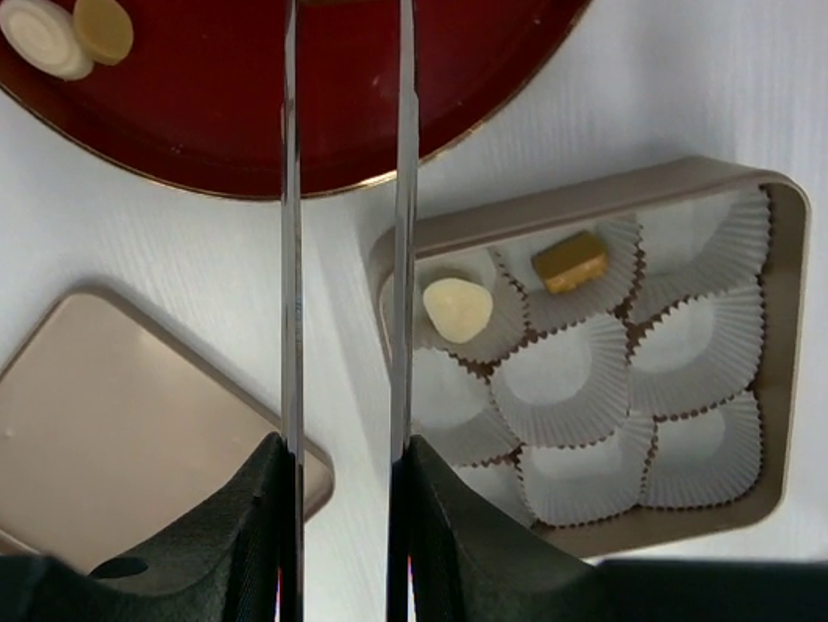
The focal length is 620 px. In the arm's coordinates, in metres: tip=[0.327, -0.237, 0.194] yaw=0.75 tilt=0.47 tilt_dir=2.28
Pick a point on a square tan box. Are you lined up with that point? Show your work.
Square tan box: at (692, 177)
Going straight down, the gripper lands at: (341, 268)
Offset right in the picture ~ 0.152 m
Offset up in the picture ~ 0.050 m
Picture right, in the arm's axes = (cos(yaw), sin(yaw)) = (cos(0.75), sin(0.75)) = (0.732, 0.682)
Picture up, in the arm's axes = (-sin(yaw), cos(yaw)) = (-0.682, 0.732)
Move = offset right * picture right + offset up * picture up = 0.152 * (0.732, 0.682) + 0.050 * (-0.682, 0.732) = (0.077, 0.140) m
Target = tip + move = (0.327, -0.237) + (0.077, 0.140) = (0.404, -0.097) m
Distance to move = sqrt(0.077**2 + 0.140**2) = 0.160 m
Lined up (within 0.02 m)? 0.160 >= 0.02, so no
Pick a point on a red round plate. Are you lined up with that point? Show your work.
Red round plate: at (186, 114)
Going straight down, the gripper lands at: (341, 268)
Offset right in the picture ~ -0.070 m
Offset up in the picture ~ 0.073 m
Picture right, in the arm's axes = (cos(yaw), sin(yaw)) = (cos(0.75), sin(0.75)) = (0.732, 0.682)
Picture up, in the arm's axes = (-sin(yaw), cos(yaw)) = (-0.682, 0.732)
Move = offset right * picture right + offset up * picture up = -0.070 * (0.732, 0.682) + 0.073 * (-0.682, 0.732) = (-0.101, 0.006) m
Target = tip + move = (0.327, -0.237) + (-0.101, 0.006) = (0.226, -0.231) m
Distance to move = sqrt((-0.101)**2 + 0.006**2) = 0.101 m
Lined up (within 0.02 m)? 0.101 >= 0.02, so no
